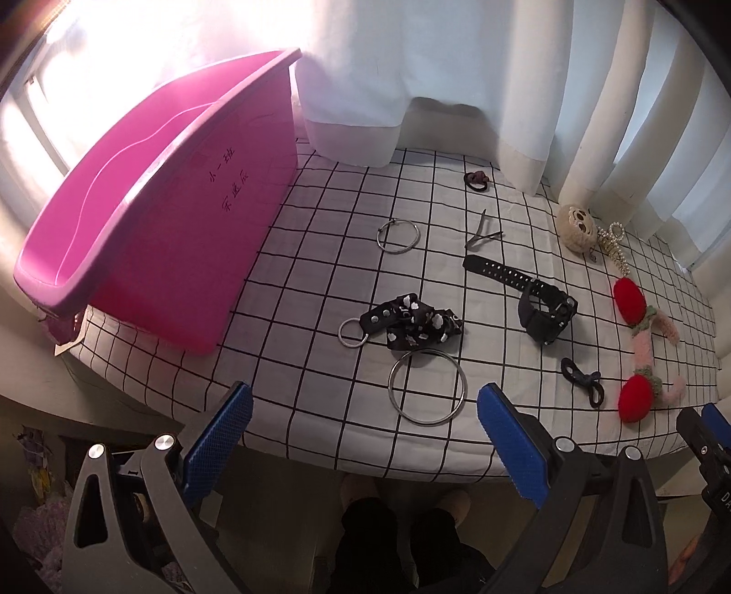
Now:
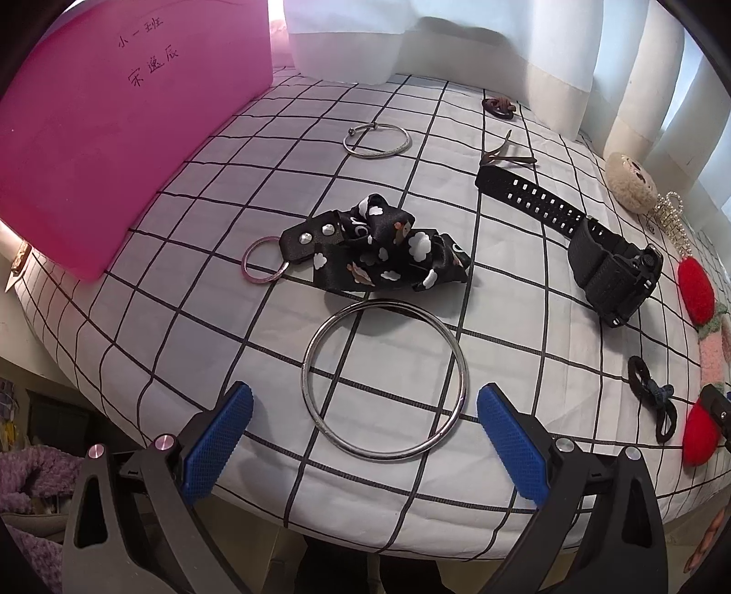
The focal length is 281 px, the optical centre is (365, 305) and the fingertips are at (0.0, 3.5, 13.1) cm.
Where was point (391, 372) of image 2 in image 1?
[430, 383]
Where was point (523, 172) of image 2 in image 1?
[493, 246]
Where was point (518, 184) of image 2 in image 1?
[488, 264]
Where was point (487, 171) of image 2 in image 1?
[470, 258]
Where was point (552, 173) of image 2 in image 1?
[514, 239]
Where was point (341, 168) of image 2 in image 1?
[381, 263]
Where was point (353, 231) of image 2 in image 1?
[401, 314]
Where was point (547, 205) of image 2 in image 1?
[507, 274]
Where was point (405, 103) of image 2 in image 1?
[409, 190]
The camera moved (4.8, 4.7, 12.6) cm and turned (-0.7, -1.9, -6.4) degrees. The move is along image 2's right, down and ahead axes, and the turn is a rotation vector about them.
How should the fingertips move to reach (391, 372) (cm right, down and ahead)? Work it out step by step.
Same point in image 1: (430, 383)
Lens distortion: too large to triangulate
Depth by eye ≈ 11.9 cm
Right of the camera = (x - centre x) * depth / focal length = (391 - 365) * 11.9 / 281 = 1.1 cm
Down from the camera = (y - centre y) * depth / focal length = (372 - 305) * 11.9 / 281 = 2.8 cm
Offset = (right, down, depth) - fingertips = (1.1, 2.8, 11.9) - (0.0, 3.5, 13.1) = (1.1, -0.7, -1.2) cm
Between the fingers? yes
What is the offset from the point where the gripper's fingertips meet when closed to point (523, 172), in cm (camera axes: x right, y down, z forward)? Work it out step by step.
Same point in image 1: (493, 246)
Lens distortion: too large to triangulate
Depth by eye ≈ 17.9 cm
Right of the camera ≈ 12.5 cm
Down from the camera ≈ -10.6 cm
Offset = (right, down, depth) - fingertips = (12.5, -10.6, 17.9) - (0.0, 3.5, 13.1) = (12.5, -14.1, 4.8) cm
Between the fingers? no
